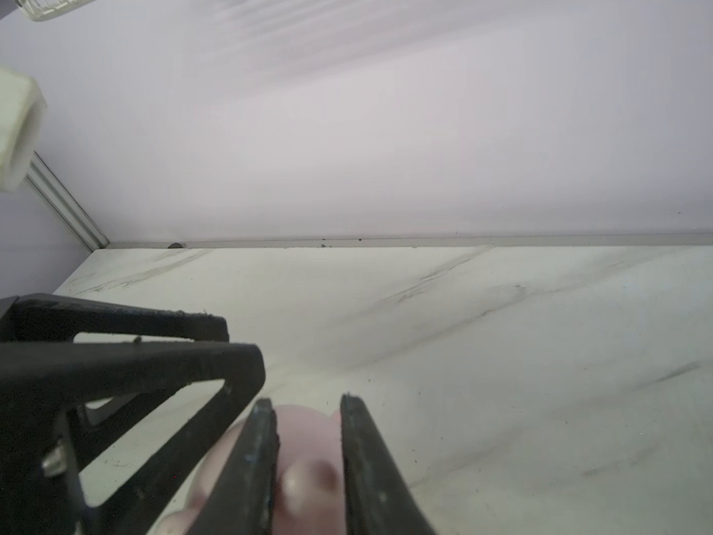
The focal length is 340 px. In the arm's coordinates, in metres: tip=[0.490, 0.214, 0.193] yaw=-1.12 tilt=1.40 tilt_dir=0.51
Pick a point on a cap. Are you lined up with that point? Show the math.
Cap: pixel (310, 453)
Where the gripper would land, going straight down: (318, 434)
Offset right in the picture ≈ -0.001 m
Offset up in the picture ≈ -0.006 m
Picture right, in the arm's axes = (cos(yaw), sin(yaw)) = (cos(-1.12), sin(-1.12)) = (0.436, -0.900)
Picture up, in the arm's axes = (-sin(yaw), cos(yaw)) = (0.900, 0.436)
Move = offset right × picture right + offset up × picture up = -0.001 × (0.436, -0.900) + (-0.006) × (0.900, 0.436) = (-0.006, -0.002) m
Goal = tip + move = (0.490, 0.214) + (-0.006, -0.002) = (0.484, 0.212) m
Distance to move = √((-0.006)² + (-0.002)²) = 0.006 m
Lined up (within 0.02 m)? 0.006 < 0.02, so yes
